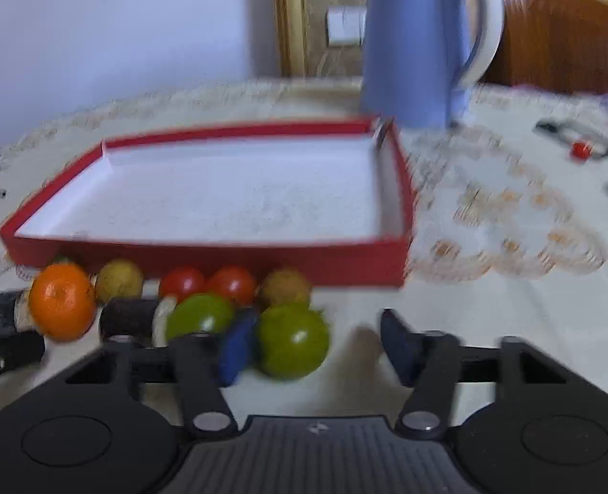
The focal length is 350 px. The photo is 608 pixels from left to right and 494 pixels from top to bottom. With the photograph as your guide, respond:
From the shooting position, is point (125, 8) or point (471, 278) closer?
point (471, 278)

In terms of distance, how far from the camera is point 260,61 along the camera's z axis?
0.91 m

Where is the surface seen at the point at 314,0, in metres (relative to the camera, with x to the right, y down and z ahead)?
(0.021, -0.624, 0.752)

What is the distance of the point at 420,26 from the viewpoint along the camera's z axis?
33.0cm

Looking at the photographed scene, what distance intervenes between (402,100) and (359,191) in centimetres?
18.2

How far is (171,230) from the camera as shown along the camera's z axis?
0.839 ft

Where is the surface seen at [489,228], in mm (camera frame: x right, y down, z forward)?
(133, -13, 232)

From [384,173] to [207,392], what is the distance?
0.25m

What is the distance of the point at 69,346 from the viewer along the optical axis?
0.557ft

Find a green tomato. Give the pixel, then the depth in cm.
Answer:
[292,339], 14.1 cm

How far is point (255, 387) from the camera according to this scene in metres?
0.15

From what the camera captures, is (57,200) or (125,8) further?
(125,8)

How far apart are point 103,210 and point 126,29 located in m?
0.85

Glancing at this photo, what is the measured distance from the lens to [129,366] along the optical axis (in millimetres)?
76

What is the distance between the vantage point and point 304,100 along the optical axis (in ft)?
1.71

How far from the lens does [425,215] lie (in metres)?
0.25

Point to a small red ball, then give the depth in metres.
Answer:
(581,149), 0.310 metres

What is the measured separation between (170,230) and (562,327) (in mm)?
268

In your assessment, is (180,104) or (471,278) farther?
(180,104)
